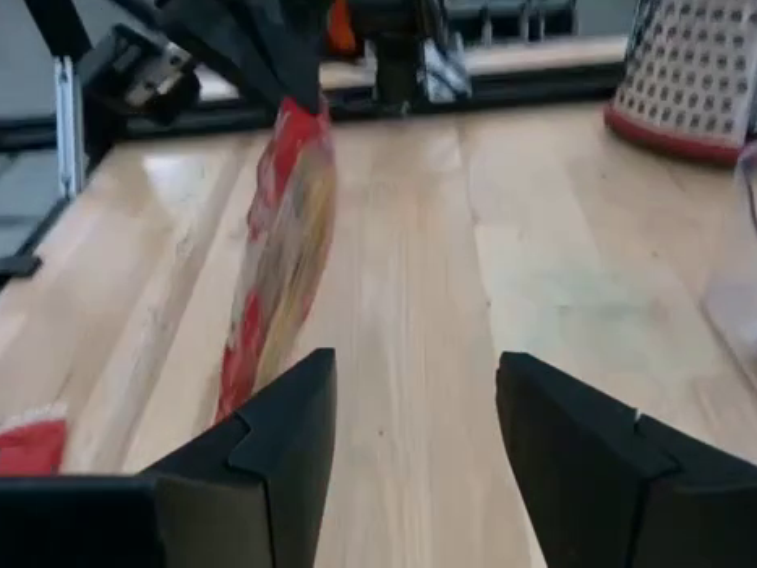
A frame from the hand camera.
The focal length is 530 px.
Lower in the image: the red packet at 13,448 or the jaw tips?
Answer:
the red packet at 13,448
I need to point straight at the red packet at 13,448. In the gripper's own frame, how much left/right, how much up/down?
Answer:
23.5 centimetres left / 16.2 centimetres down
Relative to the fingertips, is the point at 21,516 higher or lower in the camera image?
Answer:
lower
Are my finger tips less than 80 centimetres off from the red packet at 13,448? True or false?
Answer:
true
